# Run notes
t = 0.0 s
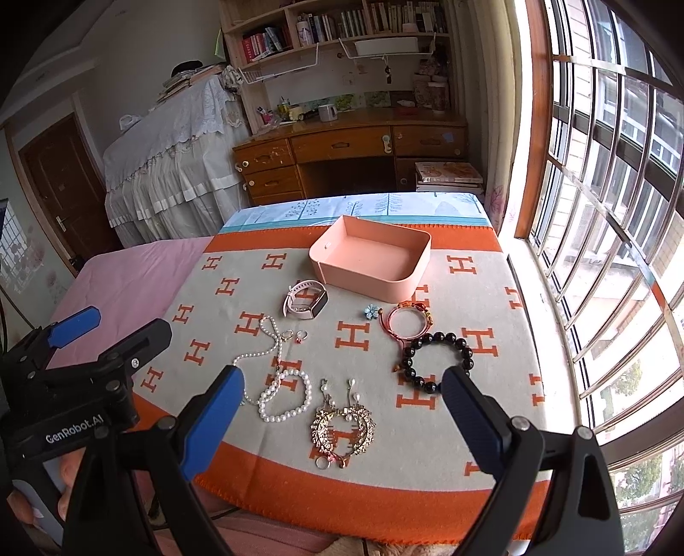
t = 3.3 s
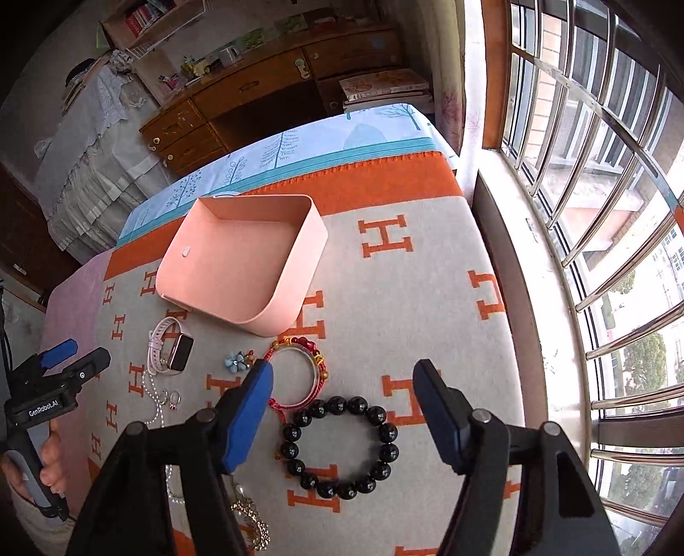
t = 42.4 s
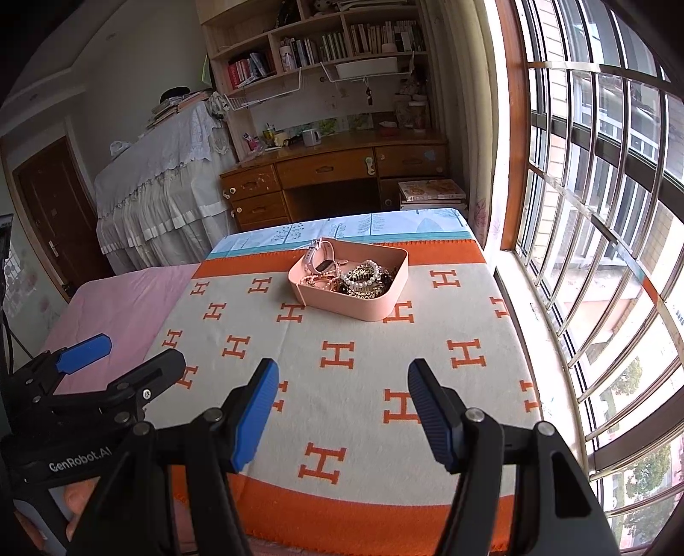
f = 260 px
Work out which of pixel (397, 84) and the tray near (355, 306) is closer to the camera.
The tray near (355, 306).
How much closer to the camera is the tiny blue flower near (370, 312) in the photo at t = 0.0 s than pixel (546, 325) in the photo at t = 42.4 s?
12.1 inches.
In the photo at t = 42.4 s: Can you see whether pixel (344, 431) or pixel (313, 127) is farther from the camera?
Pixel (313, 127).
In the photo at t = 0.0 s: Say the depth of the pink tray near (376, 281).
14.1 inches.
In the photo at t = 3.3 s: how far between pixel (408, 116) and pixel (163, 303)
17.3 inches.
